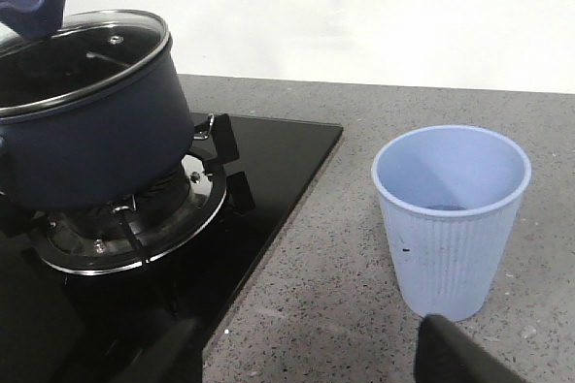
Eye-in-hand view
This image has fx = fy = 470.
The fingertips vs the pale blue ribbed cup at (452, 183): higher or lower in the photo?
lower
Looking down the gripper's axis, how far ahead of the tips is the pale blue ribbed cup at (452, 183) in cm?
19.5
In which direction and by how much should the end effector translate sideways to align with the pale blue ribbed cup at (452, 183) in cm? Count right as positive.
+9.1
